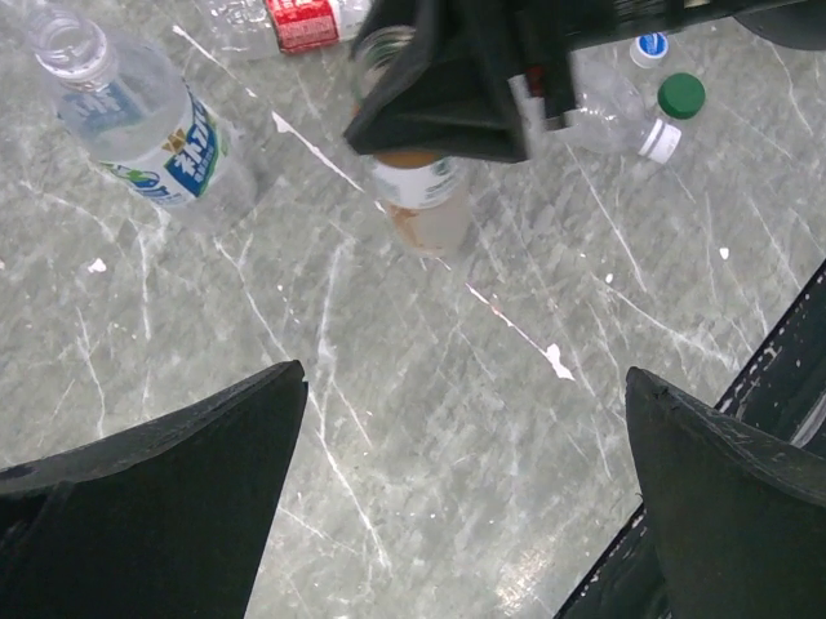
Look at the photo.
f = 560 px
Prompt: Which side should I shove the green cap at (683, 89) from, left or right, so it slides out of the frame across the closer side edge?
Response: left

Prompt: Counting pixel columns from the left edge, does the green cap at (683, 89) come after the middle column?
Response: yes

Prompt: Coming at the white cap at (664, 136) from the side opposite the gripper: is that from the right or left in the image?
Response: right

